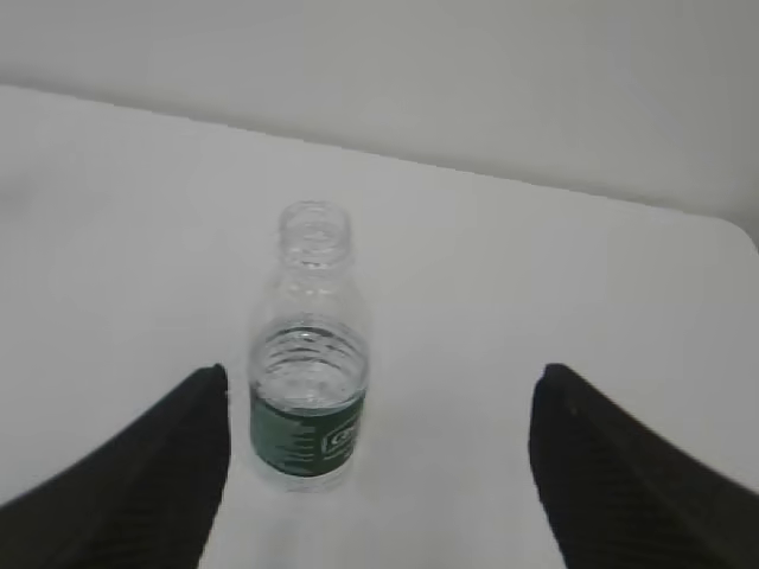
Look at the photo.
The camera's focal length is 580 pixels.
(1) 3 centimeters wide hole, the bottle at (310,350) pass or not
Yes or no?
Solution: no
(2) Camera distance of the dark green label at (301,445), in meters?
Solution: ~0.294 meters
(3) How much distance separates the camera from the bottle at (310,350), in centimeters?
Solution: ~26.8 centimeters
